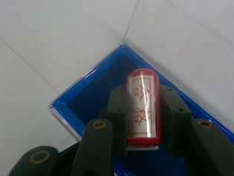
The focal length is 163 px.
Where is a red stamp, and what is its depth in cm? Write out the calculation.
Location: (143, 107)
Opposite edges: (141, 68), (144, 146)
Apparent span = √((144 − 141)² + (146 − 68)²) = 78 px
Physical span ≈ 4.5 cm
Distance = focal length × physical span / apparent span = 163 × 4.5 / 78 = 9.4 cm
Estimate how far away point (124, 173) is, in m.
0.113
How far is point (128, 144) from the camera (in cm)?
8.9
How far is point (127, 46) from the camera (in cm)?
14.9
